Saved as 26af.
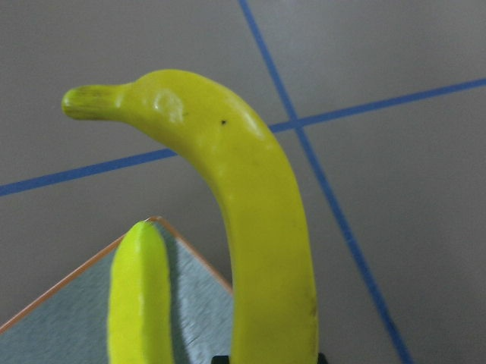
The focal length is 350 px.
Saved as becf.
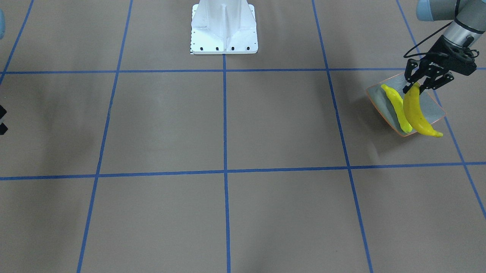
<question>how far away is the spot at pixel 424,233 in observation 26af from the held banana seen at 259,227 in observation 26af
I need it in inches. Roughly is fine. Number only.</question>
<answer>12</answer>
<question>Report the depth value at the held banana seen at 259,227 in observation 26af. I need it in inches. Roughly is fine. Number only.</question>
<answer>4</answer>
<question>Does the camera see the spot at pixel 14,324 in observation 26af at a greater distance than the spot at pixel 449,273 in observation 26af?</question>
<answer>No</answer>
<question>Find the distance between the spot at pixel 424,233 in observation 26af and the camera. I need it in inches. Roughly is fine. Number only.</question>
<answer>14</answer>
